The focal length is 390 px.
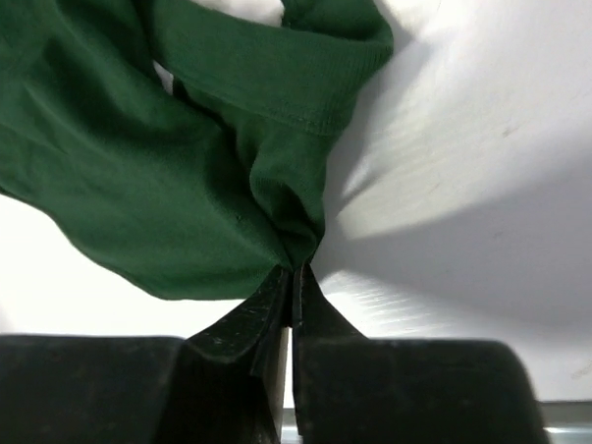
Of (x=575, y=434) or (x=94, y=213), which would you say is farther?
(x=94, y=213)

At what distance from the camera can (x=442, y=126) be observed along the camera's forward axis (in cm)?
11.3

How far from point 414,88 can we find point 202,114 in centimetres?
8.0

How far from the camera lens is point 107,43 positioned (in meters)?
0.148

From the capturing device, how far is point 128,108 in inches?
6.20

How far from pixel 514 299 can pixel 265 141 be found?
0.319ft

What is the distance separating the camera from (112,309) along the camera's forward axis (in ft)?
0.856

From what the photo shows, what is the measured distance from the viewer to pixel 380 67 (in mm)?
106

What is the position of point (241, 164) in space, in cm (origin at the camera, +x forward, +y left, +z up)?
(15.0, 2.1, 2.2)

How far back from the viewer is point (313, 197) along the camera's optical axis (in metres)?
0.130

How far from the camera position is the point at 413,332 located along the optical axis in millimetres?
147

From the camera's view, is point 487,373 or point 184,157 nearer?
point 487,373

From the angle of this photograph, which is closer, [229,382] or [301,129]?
[229,382]

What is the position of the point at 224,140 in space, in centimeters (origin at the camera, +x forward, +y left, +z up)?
(14.9, 2.7, 3.1)

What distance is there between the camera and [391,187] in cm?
12.9

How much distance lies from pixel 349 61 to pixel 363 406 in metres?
0.095

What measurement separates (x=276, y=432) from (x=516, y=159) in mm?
94

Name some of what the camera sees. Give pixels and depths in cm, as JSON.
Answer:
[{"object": "green t-shirt", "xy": [134, 168], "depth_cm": 16.0}]
